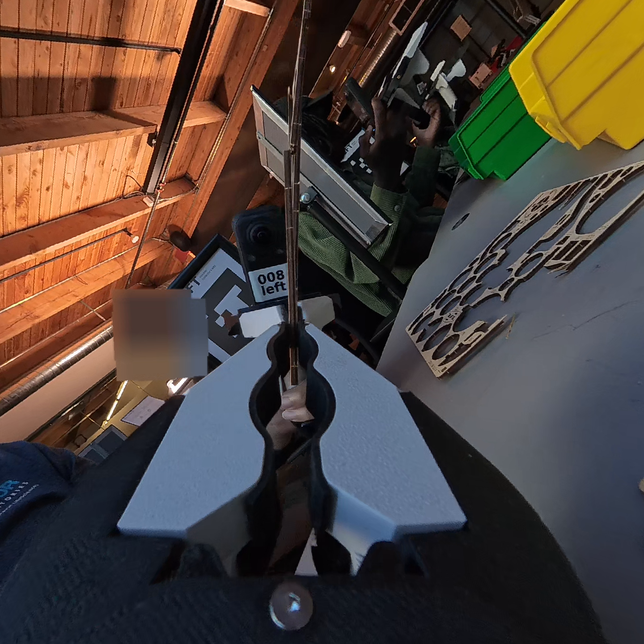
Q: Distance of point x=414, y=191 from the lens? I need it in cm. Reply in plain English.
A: From where the picture was taken, point x=414, y=191 is about 89.8 cm away.
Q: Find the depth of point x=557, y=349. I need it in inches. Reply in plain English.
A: Point x=557, y=349 has a depth from the camera of 7.4 in.
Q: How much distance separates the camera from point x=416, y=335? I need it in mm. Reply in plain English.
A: Point x=416, y=335 appears at a camera distance of 365 mm.
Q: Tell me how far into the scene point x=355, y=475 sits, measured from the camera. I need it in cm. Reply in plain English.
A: Point x=355, y=475 appears at a camera distance of 7.1 cm.
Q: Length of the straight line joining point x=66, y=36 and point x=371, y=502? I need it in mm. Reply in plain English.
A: Taking depth into account, point x=66, y=36 and point x=371, y=502 are 4039 mm apart.
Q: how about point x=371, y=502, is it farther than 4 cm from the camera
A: yes
